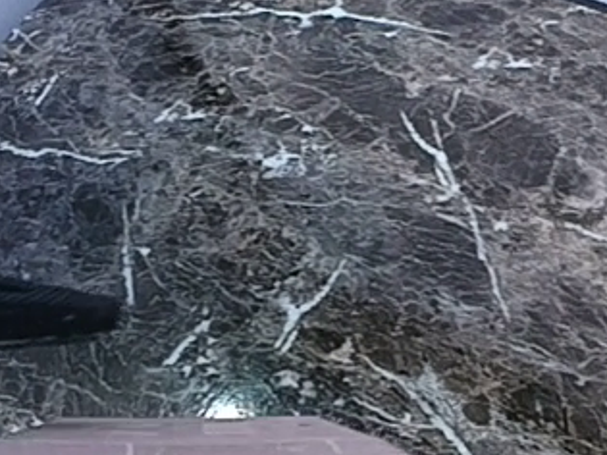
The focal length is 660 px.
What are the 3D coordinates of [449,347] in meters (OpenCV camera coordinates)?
(0.084, 0.066, 0.364)

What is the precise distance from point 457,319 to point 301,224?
0.395 feet

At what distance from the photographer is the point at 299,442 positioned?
0.080 metres

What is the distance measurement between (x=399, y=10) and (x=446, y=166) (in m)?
0.166

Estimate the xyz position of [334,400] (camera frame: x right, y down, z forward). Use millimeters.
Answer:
(18, 96, 363)

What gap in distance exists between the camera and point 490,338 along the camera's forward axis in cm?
36.2

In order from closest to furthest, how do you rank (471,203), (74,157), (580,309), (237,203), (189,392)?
(580,309) < (189,392) < (471,203) < (237,203) < (74,157)

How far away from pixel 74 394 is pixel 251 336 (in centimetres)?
12.4

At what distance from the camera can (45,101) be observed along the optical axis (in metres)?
0.576

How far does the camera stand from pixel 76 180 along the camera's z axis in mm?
506

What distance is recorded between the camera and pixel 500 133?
1.432ft

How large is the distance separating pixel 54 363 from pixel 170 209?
136 millimetres

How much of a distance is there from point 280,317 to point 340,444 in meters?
0.322

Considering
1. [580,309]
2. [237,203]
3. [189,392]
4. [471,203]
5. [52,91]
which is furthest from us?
[52,91]

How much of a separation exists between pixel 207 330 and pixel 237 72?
22.6cm

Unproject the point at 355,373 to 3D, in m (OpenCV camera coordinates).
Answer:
(0.030, 0.082, 0.369)

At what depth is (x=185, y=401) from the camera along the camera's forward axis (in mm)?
381

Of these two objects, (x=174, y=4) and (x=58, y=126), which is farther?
(x=174, y=4)

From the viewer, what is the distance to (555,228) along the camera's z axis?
15.34 inches

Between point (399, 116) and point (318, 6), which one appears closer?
point (399, 116)

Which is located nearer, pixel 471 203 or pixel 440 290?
pixel 440 290

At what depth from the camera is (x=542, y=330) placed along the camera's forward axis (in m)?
0.358

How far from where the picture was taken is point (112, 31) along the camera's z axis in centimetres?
60.5
